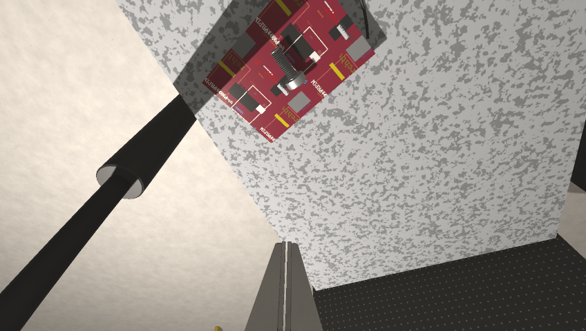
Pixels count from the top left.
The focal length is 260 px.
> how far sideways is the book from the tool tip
right: 22 mm
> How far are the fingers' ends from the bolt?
approx. 294 mm
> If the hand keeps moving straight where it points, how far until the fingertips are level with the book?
approx. 315 mm
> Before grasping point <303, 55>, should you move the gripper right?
yes
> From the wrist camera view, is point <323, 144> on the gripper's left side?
no
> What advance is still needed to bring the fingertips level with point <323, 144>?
approx. 345 mm
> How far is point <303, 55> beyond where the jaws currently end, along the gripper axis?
approx. 315 mm
